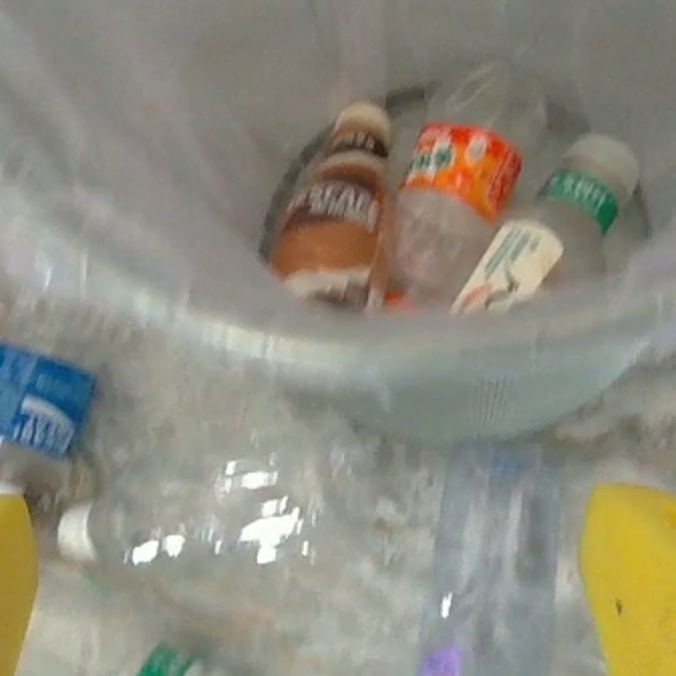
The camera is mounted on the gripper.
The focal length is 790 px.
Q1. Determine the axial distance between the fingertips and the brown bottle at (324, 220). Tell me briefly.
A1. 0.281 meters from the fingertips.

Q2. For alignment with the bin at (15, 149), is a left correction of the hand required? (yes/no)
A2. Yes.

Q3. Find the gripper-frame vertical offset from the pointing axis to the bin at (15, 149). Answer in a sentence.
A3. Moving 0.010 meters up aligns it.

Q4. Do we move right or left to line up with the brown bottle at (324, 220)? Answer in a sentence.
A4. It's right for the brown bottle at (324, 220).

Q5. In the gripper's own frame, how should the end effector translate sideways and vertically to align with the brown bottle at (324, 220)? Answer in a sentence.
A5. It's 0.013 meters right and 0.088 meters down in the gripper's frame.

